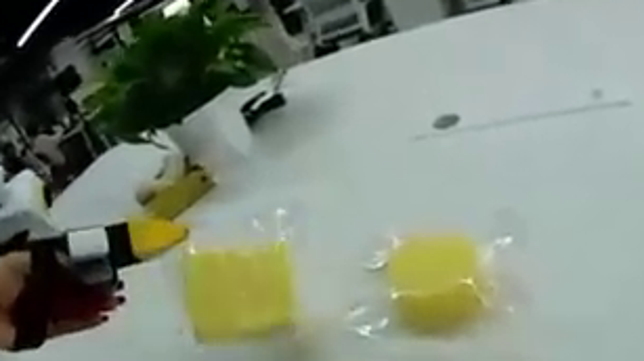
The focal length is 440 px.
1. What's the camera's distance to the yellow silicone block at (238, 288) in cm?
34.1 centimetres.
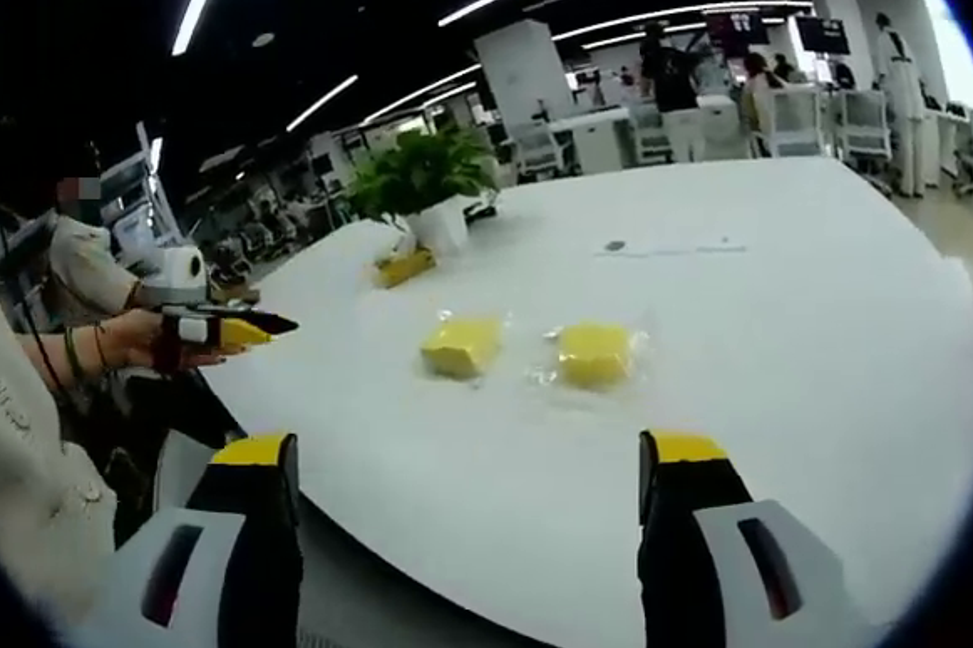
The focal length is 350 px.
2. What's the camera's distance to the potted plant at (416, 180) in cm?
73.2 centimetres.
